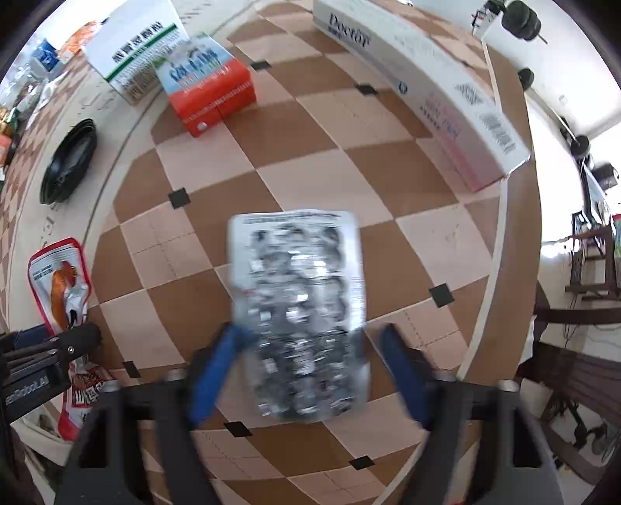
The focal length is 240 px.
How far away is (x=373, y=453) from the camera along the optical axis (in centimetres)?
10.8

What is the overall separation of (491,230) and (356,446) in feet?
0.509

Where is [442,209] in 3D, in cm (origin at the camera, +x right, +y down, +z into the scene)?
(7.6, -3.1, 11.9)

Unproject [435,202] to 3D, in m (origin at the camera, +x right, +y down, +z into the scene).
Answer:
(0.072, -0.035, 0.119)

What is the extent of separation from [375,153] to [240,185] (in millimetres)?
75

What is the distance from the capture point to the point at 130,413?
52 mm

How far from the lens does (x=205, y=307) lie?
11.3 centimetres

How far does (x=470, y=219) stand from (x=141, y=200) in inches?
7.87

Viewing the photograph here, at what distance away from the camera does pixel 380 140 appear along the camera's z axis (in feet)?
0.394

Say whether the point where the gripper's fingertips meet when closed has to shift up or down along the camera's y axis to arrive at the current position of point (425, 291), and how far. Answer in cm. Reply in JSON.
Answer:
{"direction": "up", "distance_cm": 2.2}

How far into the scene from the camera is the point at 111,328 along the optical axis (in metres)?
0.111

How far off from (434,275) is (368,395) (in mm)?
73

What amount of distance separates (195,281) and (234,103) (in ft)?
0.352

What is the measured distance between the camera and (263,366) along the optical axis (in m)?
0.108

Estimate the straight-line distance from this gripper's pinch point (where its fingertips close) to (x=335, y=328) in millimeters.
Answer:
24

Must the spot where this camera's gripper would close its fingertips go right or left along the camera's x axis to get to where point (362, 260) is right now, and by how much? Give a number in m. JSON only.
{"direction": "right", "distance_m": 0.026}

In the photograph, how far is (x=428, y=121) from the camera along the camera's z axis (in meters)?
0.123

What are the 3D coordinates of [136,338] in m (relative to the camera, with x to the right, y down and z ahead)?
(-0.103, 0.044, 0.111)

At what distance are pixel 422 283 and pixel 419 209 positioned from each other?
1.58 inches

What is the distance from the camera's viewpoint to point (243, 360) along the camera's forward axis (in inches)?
4.46

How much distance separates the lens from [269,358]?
10.7 cm

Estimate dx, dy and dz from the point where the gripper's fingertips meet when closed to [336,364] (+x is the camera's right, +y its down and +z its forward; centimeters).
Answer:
(1.2, 1.1, -2.1)
